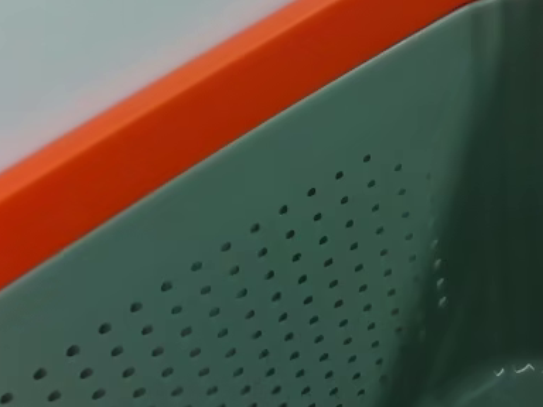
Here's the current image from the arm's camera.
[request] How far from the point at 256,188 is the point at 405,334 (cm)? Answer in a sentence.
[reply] That's roughly 10.6cm.
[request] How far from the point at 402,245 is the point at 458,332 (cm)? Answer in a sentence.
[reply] That's roughly 6.2cm.
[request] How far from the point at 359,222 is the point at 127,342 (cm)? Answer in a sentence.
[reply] That's roughly 8.1cm.
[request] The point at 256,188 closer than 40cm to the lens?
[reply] yes
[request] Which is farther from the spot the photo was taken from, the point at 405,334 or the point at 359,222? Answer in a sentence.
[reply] I'd go with the point at 405,334.
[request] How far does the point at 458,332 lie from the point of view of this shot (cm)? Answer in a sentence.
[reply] The depth is 32.7cm.
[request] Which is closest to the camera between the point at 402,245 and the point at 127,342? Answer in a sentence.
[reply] The point at 127,342 sits closer.
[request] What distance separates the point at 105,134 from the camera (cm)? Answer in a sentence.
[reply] The point at 105,134 sits about 20.1cm away.
